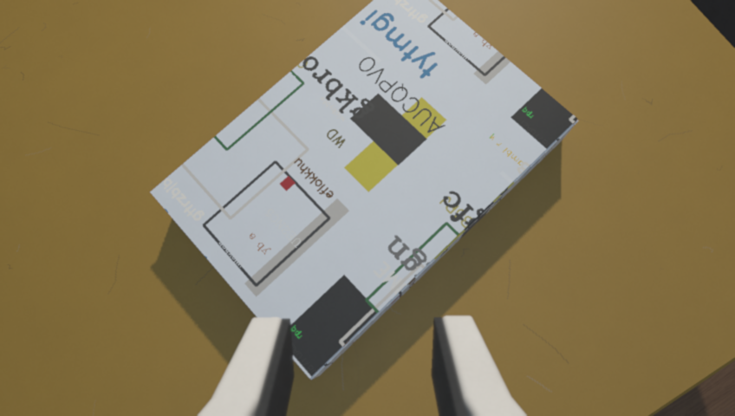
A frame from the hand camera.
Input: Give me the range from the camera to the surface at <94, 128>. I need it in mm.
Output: I'd say 343 millimeters.
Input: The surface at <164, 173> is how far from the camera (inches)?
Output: Somewhere near 13.1 inches.
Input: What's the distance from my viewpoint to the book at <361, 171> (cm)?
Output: That's 29.1 centimeters.
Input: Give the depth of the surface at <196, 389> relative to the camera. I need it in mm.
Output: Around 297 millimeters.
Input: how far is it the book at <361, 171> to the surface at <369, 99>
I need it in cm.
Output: My estimate is 4.6 centimeters.
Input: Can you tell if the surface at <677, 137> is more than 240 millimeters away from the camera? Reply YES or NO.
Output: YES.
